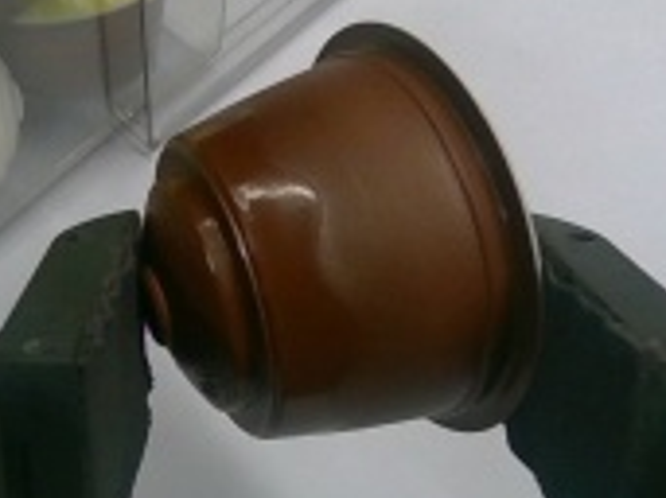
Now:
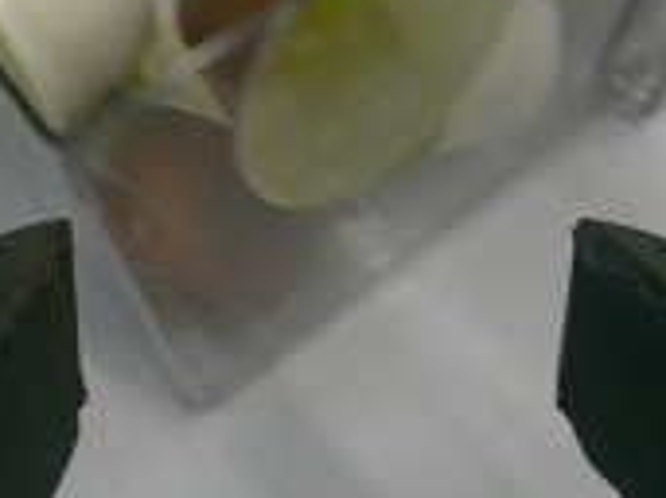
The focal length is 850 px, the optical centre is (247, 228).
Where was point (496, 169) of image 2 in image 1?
[9, 210]
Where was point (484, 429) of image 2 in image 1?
out of view
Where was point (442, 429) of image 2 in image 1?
out of view
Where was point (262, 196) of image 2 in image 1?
out of view
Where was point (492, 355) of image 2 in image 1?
out of view
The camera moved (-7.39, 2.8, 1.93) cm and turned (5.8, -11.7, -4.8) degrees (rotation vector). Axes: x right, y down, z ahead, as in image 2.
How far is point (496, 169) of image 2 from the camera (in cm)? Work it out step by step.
In image 1: (9, 210)
Lens distortion: small
With the camera's turn undone = (9, 210) rotated by (-5.8, 11.7, 4.8) degrees = (187, 283)
Disparity in x = 187 - 496 = -309 px
Pixels from centre = 187 - 247 = -60 px
Depth = (focal length · move right - pixels from centre · move ahead) / disparity = (850 · (-7.39) - (-60) · 1.93) / (-309) = (-6281.5 - (-115.8)) / (-309) = -6165.7 / (-309) = 20.0 cm
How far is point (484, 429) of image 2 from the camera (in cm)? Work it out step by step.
In image 1: out of view, so can't triangulate
Depth by eye ≈ 16.7 cm
